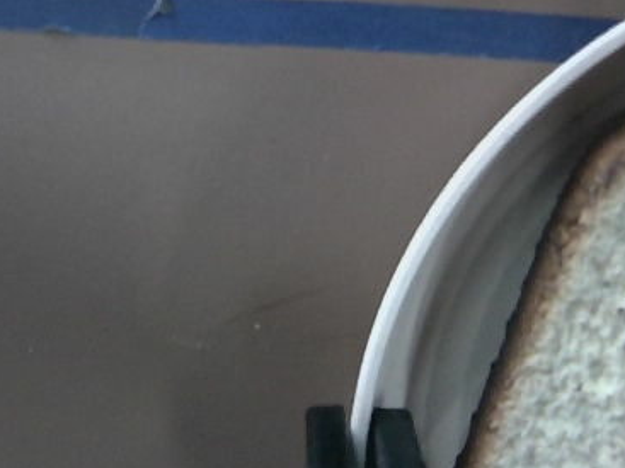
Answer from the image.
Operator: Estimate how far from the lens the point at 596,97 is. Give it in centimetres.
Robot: Roughly 16.3 cm.
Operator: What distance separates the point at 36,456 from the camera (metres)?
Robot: I'd estimate 0.186 m.
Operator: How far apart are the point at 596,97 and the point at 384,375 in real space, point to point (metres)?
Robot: It comes to 0.073 m.
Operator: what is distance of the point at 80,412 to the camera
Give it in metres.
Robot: The point at 80,412 sits about 0.184 m away.
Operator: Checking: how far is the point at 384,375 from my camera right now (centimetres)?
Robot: The point at 384,375 sits about 17.2 cm away.
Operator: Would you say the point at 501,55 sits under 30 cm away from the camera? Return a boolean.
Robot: true
